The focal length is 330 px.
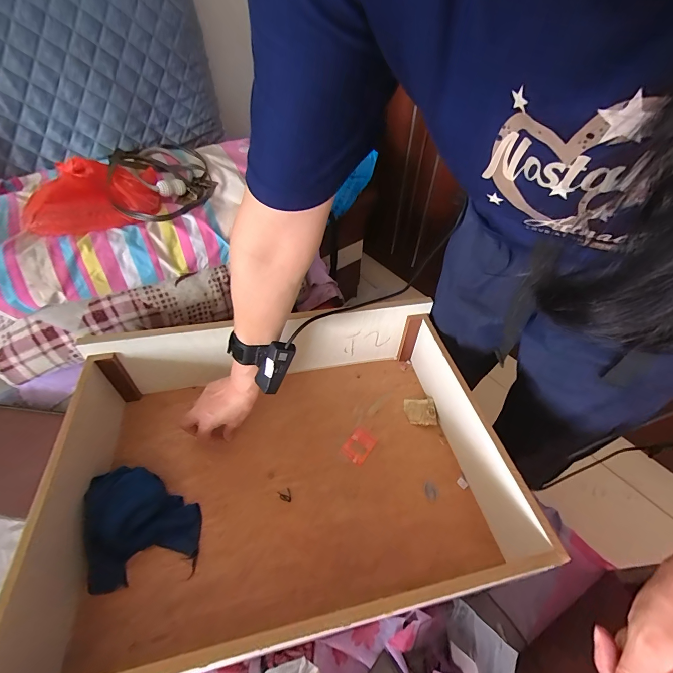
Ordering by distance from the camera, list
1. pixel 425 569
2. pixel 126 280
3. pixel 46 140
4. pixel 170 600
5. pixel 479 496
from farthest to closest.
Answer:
pixel 46 140 > pixel 126 280 > pixel 479 496 > pixel 425 569 > pixel 170 600

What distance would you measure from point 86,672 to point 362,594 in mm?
318

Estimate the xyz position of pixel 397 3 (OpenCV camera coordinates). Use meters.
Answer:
(0.032, -0.173, 0.174)

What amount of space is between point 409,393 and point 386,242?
88.7 cm

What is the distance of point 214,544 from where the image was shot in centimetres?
45.5

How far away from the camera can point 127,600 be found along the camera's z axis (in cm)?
41.4

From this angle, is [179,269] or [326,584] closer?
[326,584]

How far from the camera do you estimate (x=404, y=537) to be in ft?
1.574

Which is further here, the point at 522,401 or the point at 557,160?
the point at 522,401

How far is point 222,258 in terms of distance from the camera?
2.096 ft

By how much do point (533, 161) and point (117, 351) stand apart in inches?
23.04

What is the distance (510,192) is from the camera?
0.763 ft

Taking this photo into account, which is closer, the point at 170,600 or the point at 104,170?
the point at 170,600

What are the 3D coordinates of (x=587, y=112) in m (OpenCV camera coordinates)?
(0.120, -0.108, 0.161)

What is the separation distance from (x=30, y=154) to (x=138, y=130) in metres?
0.215

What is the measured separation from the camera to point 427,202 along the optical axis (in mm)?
1261

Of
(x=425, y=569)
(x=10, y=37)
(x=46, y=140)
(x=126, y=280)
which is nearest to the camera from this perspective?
(x=425, y=569)

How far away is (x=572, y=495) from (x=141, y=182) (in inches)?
53.92

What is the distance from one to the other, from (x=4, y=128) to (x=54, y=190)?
1.011 feet

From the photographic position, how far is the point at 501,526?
17.90 inches

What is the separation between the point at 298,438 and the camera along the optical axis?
57.0 centimetres

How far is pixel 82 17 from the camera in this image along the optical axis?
2.133ft

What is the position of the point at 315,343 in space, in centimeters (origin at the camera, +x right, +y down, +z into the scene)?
(-3.8, 1.3, 61.5)
